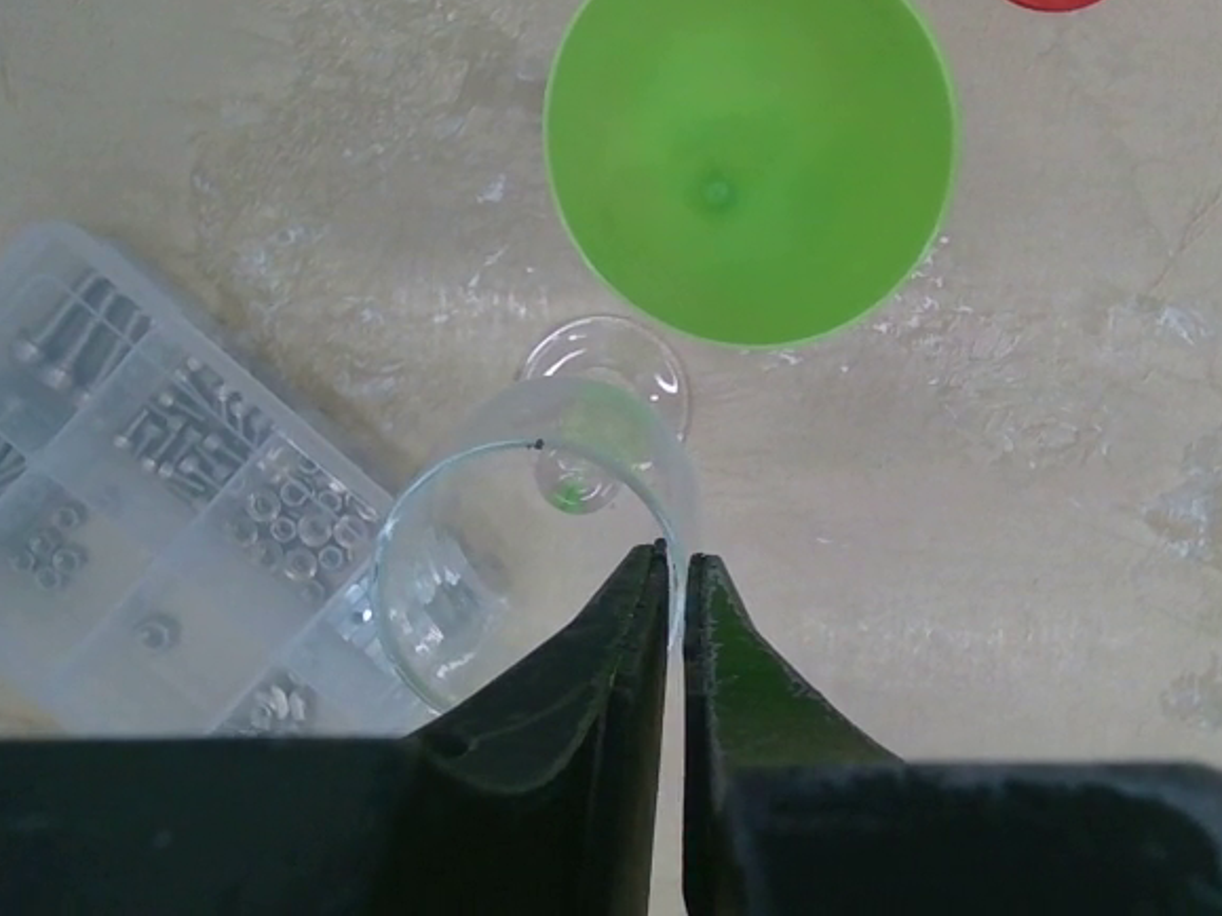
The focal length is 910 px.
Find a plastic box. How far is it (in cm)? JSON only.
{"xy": [89, 499], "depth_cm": 33.4}
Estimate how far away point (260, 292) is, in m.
0.34
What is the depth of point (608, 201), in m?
0.21
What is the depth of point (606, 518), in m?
0.36
